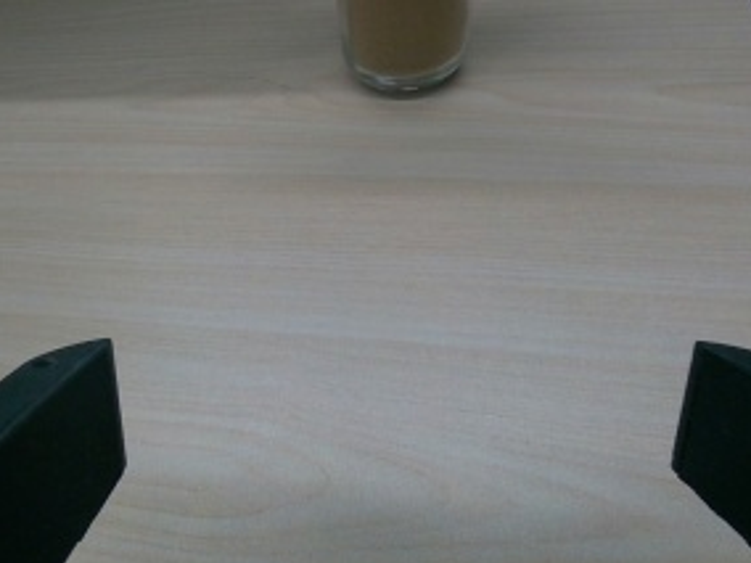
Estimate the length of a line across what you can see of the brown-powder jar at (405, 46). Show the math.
Actual size: about 5.0 cm
Endpoints: (345, 46), (464, 46)
Size in pixels = 464 - 345 = 119 px
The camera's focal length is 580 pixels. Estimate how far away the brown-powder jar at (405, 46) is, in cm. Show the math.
Distance = focal length * actual size / size in pixels = 580 * 5.0 / 119 = 24.4 cm
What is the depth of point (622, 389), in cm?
14.9
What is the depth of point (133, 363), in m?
0.172
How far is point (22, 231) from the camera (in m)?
0.218
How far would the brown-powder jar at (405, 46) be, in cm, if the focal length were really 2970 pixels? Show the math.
Distance = focal length * actual size / size in pixels = 2970 * 5.0 / 119 = 124.8 cm
